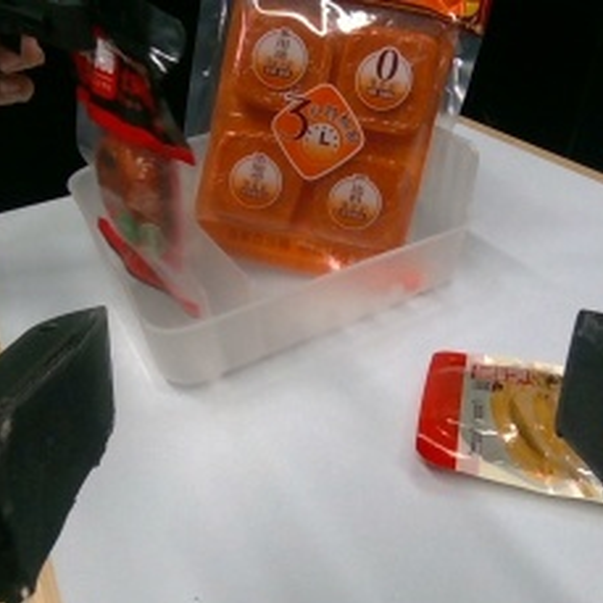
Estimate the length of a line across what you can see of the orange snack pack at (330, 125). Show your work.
Actual size ≈ 14.4 cm
Edges: (215, 106), (428, 142)
Size in pixels = sqrt((428 - 215)^2 + (142 - 106)^2) = 216 px
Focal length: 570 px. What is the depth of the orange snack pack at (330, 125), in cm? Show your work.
Distance from the camera = focal length * actual size / size in pixels = 570 * 14.4 / 216 = 38.0 cm
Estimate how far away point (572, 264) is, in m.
0.408
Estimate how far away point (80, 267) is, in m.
0.444
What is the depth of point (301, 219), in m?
0.394
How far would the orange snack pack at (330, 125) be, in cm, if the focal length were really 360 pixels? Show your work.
Distance from the camera = focal length * actual size / size in pixels = 360 * 14.4 / 216 = 24.0 cm
